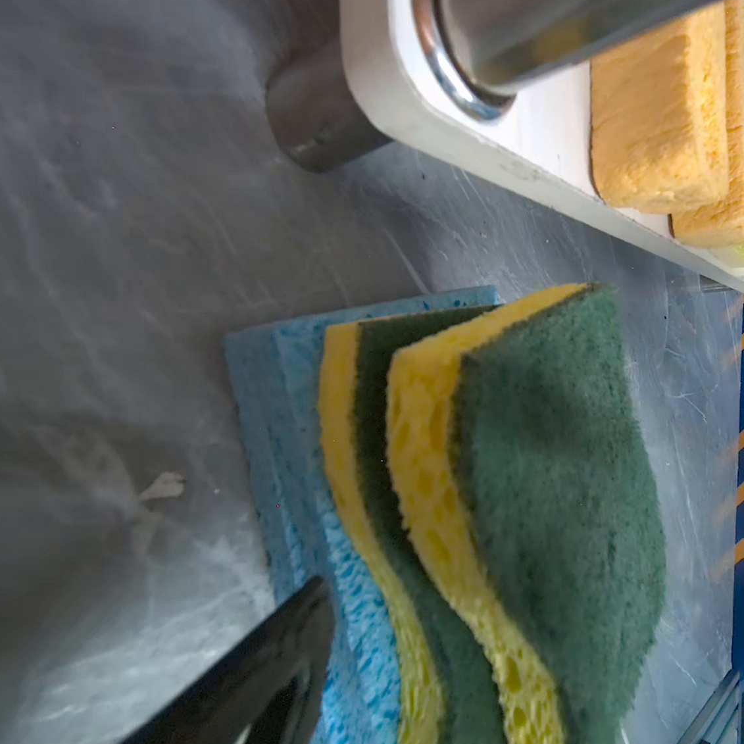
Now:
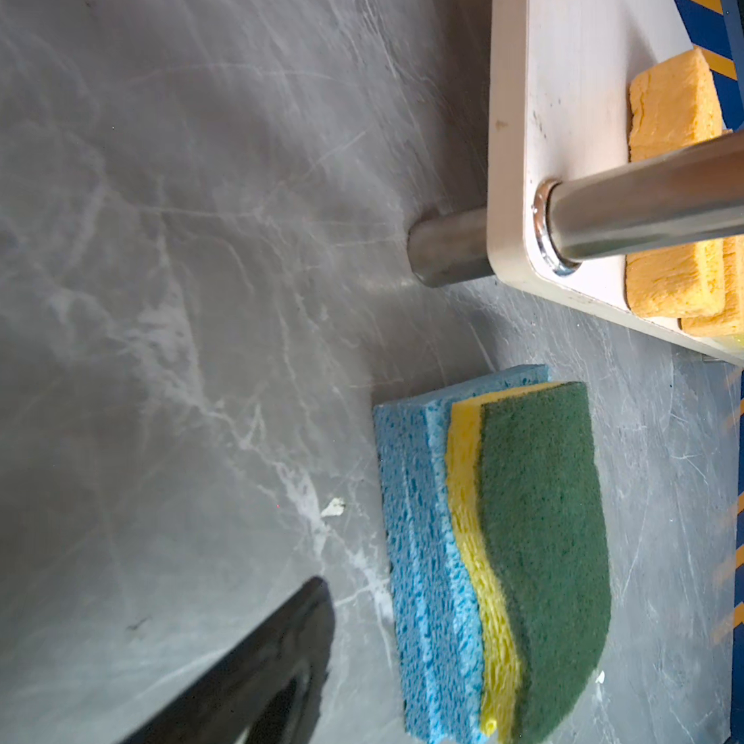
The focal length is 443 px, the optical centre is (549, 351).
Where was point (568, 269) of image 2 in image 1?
[488, 107]
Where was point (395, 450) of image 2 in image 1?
[255, 400]
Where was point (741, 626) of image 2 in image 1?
[742, 562]
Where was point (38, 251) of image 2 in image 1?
out of view
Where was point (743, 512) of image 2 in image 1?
out of view
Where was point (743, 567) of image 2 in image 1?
out of view
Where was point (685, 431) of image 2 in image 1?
[682, 368]
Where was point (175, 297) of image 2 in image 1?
out of view
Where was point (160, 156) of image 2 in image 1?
out of view
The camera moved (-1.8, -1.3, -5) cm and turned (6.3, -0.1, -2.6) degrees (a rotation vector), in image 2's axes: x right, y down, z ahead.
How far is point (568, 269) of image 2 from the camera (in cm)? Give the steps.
Match in image 1: (488, 107)
Lens distortion: small, but non-square pixels can throw off triangulation
Estimated depth ≈ 15.0 cm
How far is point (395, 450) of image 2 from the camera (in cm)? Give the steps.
Match in image 1: (255, 400)
Lens distortion: small
With the camera's turn undone = (255, 400) rotated by (-6.3, 0.1, 2.6) degrees = (248, 436)
Shift in x = 248 - 395 = -147 px
Pixels from centre = 248 - 549 = -301 px
Depth = (focal length * move right - pixels from centre * move ahead) / shift = (443 * (-1.8) - (-301) * (-5)) / (-147) = (-797.4 - 1505) / (-147) = -2302.4 / (-147) = 15.7 cm
